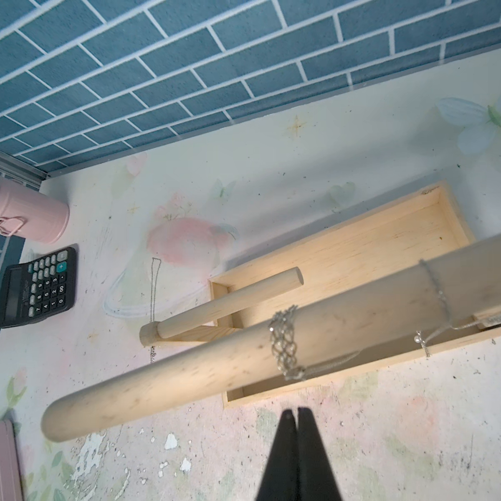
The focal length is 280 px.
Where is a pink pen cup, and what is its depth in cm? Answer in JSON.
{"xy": [23, 213], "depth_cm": 52.1}
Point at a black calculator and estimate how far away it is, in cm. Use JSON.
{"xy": [37, 289], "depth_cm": 53.4}
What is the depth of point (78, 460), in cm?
42.8
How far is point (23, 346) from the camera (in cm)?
54.6
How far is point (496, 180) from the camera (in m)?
0.315
